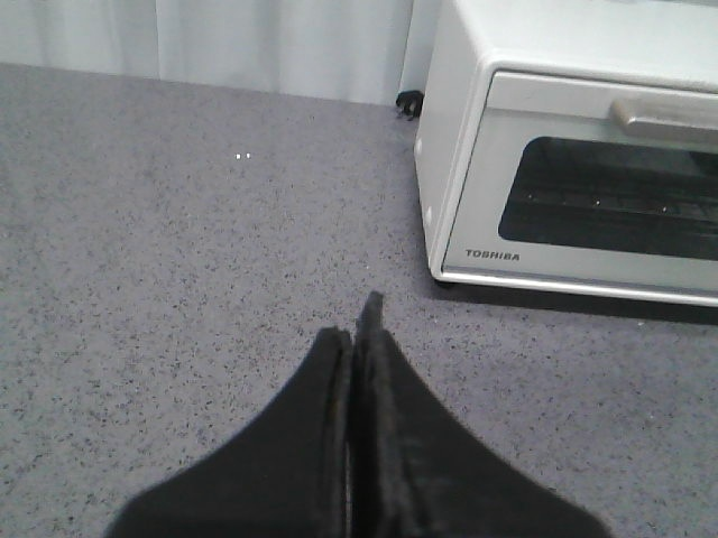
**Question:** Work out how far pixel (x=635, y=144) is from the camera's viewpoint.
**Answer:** Around 13.7 inches.

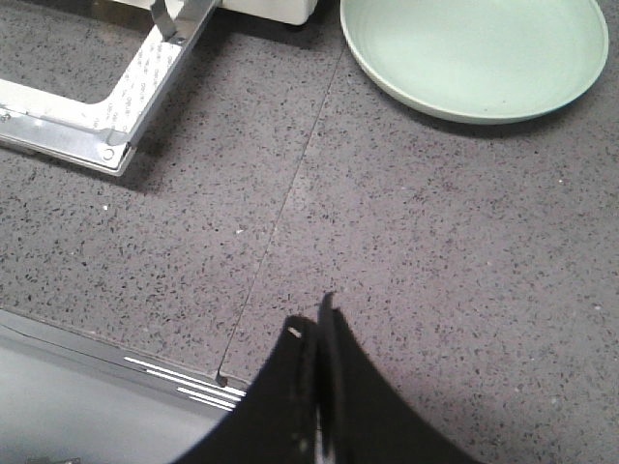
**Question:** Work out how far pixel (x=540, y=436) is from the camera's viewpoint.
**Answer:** Around 9.9 inches.

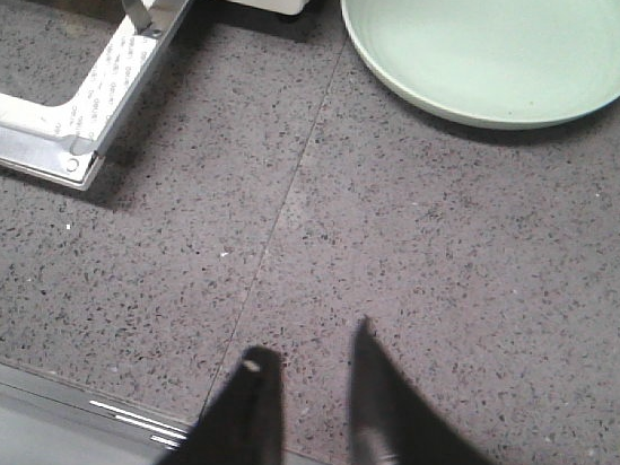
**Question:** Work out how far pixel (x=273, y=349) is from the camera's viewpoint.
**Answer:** Around 11.0 inches.

